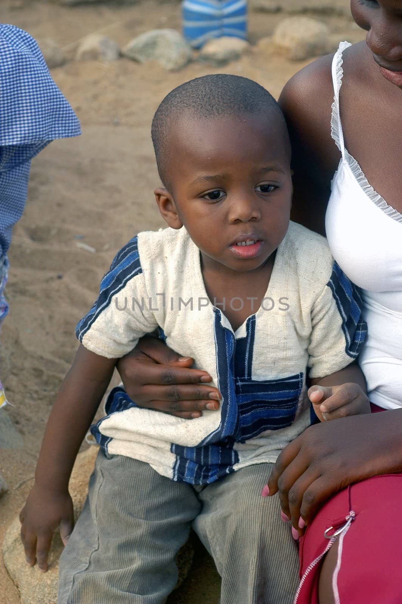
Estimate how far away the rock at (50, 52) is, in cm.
655.1
